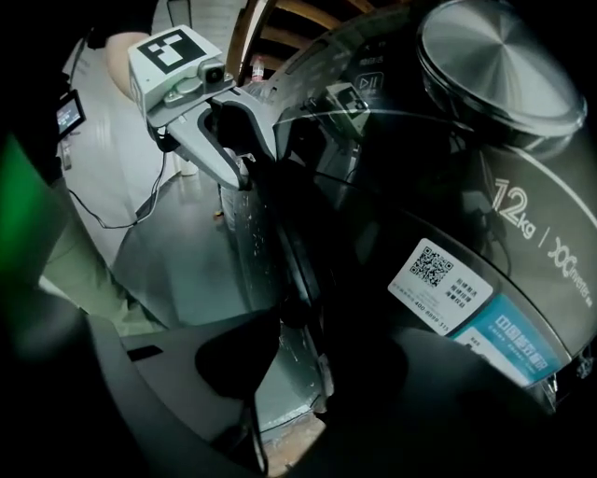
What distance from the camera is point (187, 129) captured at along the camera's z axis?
93 mm

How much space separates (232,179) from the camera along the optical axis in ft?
0.404

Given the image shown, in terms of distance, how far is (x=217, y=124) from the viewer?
0.424 feet

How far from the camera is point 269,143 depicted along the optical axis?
142mm

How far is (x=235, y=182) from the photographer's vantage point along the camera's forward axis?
0.125m
